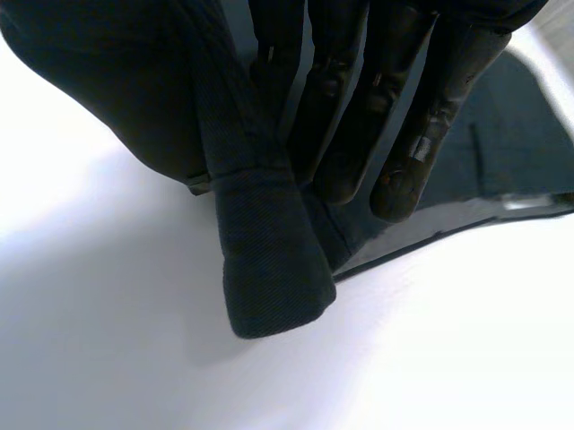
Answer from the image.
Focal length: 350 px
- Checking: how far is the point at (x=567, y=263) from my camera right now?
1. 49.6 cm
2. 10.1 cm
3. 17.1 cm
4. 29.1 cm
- 4
